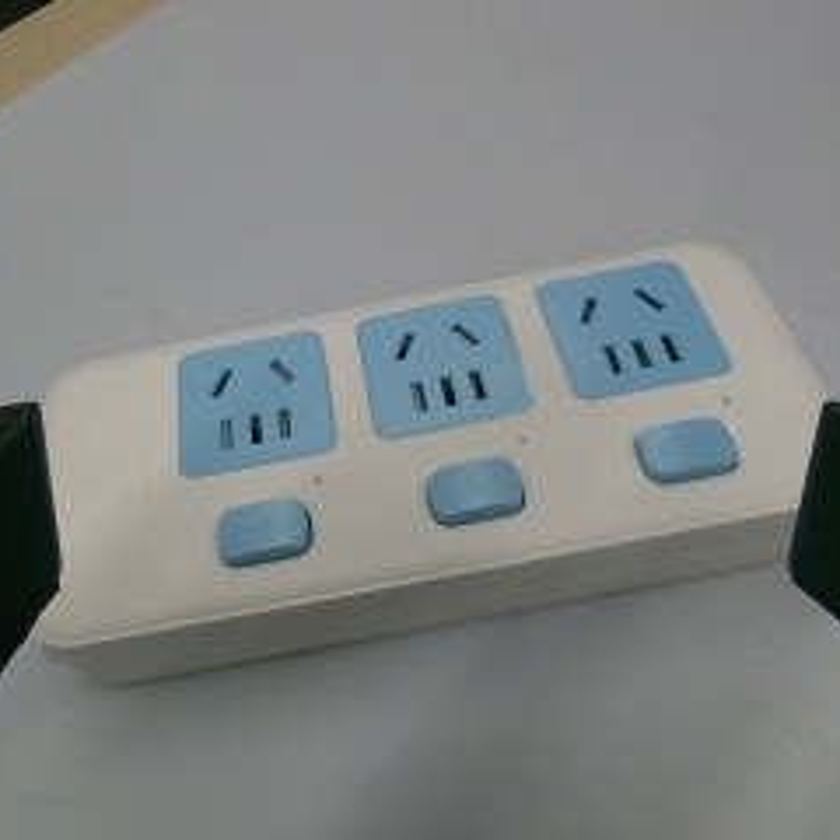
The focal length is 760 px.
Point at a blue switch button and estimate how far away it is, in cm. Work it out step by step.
Position in the image: (684, 449)
Edges: (642, 461), (734, 438)
Size in pixels = √((734 − 642)² + (461 − 438)²) = 95 px
Real size ≈ 1.9 cm
Distance from the camera = focal length × real size ÷ size in pixels = 760 × 1.9 ÷ 95 = 15.2 cm
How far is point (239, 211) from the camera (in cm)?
24.8
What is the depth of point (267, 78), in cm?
28.7
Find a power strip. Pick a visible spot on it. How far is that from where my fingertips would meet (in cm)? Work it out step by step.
Where the fingertips would meet: pixel (432, 471), depth ≈ 11.4 cm
Power strip: pixel (512, 446), depth ≈ 15.5 cm
Ahead = object depth − fingertip depth = 15.5 − 11.4 = 4.1 cm
Right of the fingertips ≈ 2.0 cm
Down from the fingertips ≈ -0.2 cm
Straight-line distance = √(ahead² + right² + down²) = √(4.1² + 2.0² + (-0.2)²) = 4.6 cm
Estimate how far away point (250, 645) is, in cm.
15.5
